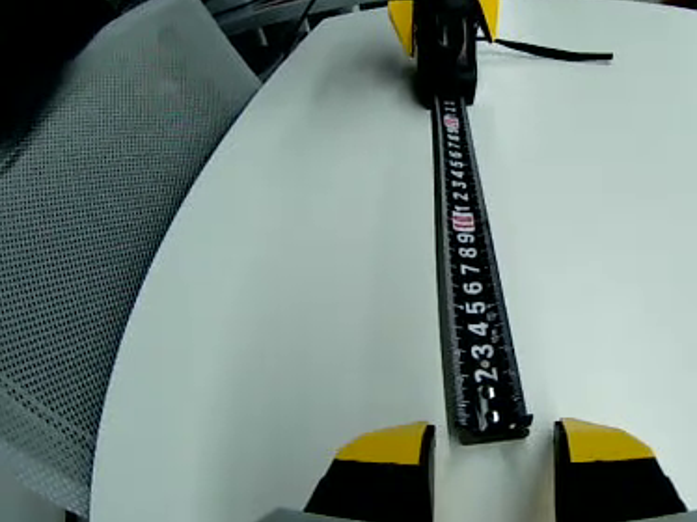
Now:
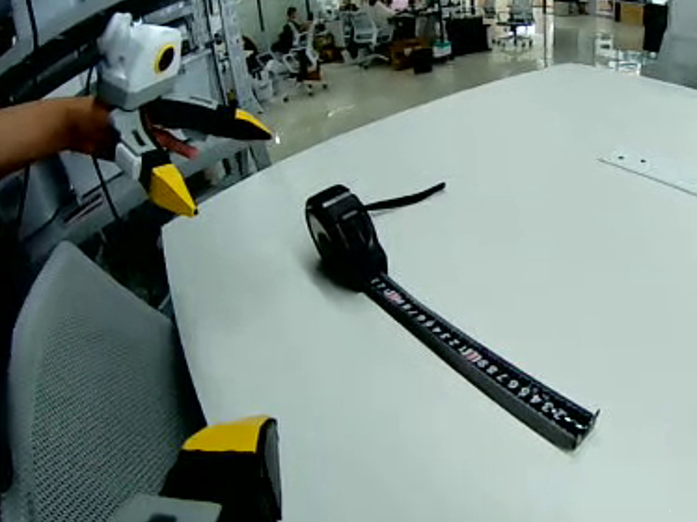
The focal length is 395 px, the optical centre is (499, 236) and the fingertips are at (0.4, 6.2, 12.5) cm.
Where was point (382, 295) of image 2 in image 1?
[442, 118]
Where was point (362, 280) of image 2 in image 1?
[435, 96]
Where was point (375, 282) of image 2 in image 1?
[447, 104]
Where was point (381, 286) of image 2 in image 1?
[449, 109]
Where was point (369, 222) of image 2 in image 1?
[470, 33]
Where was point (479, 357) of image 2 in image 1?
[471, 228]
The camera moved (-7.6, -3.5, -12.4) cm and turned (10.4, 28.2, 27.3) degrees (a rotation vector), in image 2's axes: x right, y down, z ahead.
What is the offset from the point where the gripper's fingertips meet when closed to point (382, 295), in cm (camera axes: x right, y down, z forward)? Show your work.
Same point in image 1: (442, 118)
Lens distortion: small
Corrected for the turn = (442, 118) rotated by (-10.4, -28.2, -27.3) degrees = (175, 272)
Shift in x = 175 - 382 = -207 px
Pixels from centre = 175 - 499 = -324 px
Depth = (focal length * move right - pixels from centre * move ahead) / shift = (395 * (-7.6) - (-324) * (-12.4)) / (-207) = (-3002 - 4017.6) / (-207) = -7019.6 / (-207) = 33.9 cm
Right of the camera: about -10.4 cm
Down from the camera: about 5.2 cm
From the fingertips = (right, down, depth) - fingertips = (-10.4, 5.2, 33.9) - (0.4, 6.2, 12.5) = (-10.8, -1.0, 21.4) cm
Between the fingers? no
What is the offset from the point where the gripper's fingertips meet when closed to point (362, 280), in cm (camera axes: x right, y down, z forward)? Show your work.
Same point in image 1: (435, 96)
Lens distortion: small
Corrected for the turn = (435, 96) rotated by (-10.4, -28.2, -27.3) degrees = (153, 252)
Shift in x = 153 - 362 = -209 px
Pixels from centre = 153 - 499 = -346 px
Depth = (focal length * move right - pixels from centre * move ahead) / shift = (395 * (-7.6) - (-346) * (-12.4)) / (-209) = (-3002 - 4290.4) / (-209) = -7292.4 / (-209) = 34.9 cm
Right of the camera: about -12.7 cm
Down from the camera: about 4.1 cm
From the fingertips = (right, down, depth) - fingertips = (-12.7, 4.1, 34.9) - (0.4, 6.2, 12.5) = (-13.1, -2.1, 22.4) cm
Between the fingers? no
